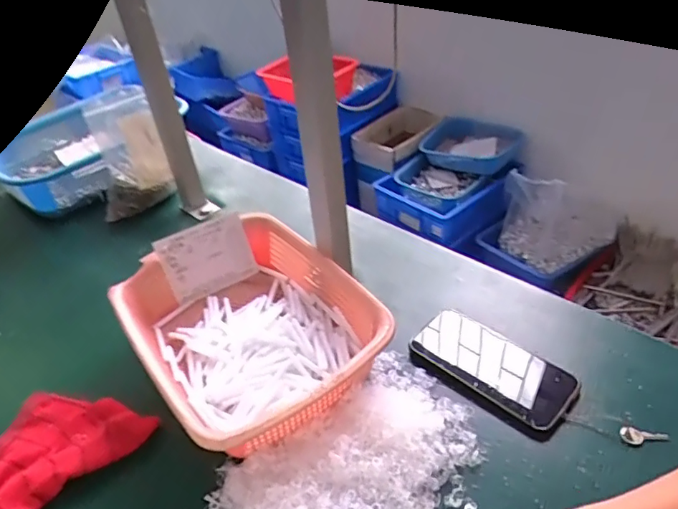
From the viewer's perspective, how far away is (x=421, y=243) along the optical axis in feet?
2.273

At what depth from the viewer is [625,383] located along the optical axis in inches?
19.70

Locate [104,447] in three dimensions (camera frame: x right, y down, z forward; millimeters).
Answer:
(-220, 181, 485)

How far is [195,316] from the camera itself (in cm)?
61.6

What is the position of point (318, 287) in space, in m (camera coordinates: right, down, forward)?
(-0.024, 0.038, 0.606)

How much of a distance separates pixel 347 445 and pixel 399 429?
0.160 feet

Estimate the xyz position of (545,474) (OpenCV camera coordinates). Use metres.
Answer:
(0.177, 0.188, 0.443)

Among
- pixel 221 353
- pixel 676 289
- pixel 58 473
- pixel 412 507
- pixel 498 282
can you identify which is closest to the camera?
pixel 412 507

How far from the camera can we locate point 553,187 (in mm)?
1352

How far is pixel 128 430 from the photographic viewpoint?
49.7cm

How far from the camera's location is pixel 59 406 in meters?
0.539

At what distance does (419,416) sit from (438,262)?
241 mm

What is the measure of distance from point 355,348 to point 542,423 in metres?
0.196

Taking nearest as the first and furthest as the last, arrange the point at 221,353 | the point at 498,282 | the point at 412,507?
the point at 412,507 → the point at 221,353 → the point at 498,282

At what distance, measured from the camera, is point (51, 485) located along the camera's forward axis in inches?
18.29

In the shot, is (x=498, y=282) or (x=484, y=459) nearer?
(x=484, y=459)

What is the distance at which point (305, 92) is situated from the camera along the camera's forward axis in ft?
1.539

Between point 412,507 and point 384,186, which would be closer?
point 412,507

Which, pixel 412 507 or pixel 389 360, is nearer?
pixel 412 507

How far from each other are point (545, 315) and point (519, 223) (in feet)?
3.282

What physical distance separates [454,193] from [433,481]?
46.68 inches

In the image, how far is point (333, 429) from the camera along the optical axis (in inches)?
18.23

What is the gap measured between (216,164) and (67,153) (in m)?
0.262
